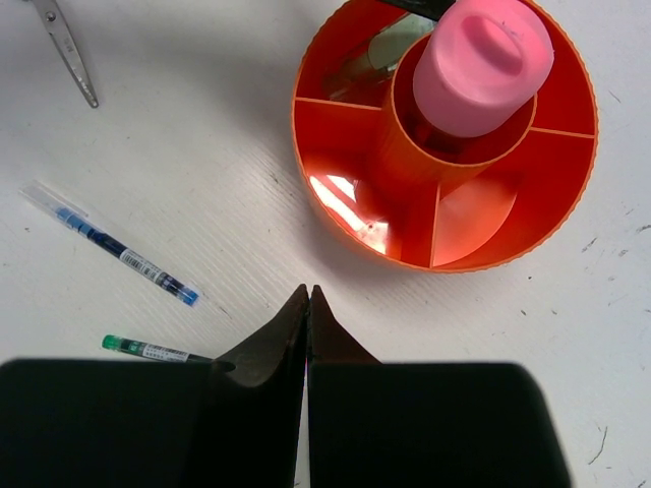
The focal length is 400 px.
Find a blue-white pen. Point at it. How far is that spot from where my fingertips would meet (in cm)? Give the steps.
Where the fingertips would meet: pixel (308, 294), depth ≈ 14.9 cm
Blue-white pen: pixel (39, 193), depth ≈ 27.7 cm
Ahead = object depth - fingertip depth = 27.7 - 14.9 = 12.8 cm
Right of the fingertips ≈ -19.6 cm
Down from the fingertips ≈ -5.6 cm
Distance = sqrt(ahead^2 + right^2 + down^2) = sqrt(12.8^2 + (-19.6)^2 + (-5.6)^2) = 24.1 cm
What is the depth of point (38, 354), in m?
0.27
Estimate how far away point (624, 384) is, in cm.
27.6
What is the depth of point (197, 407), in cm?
3.3
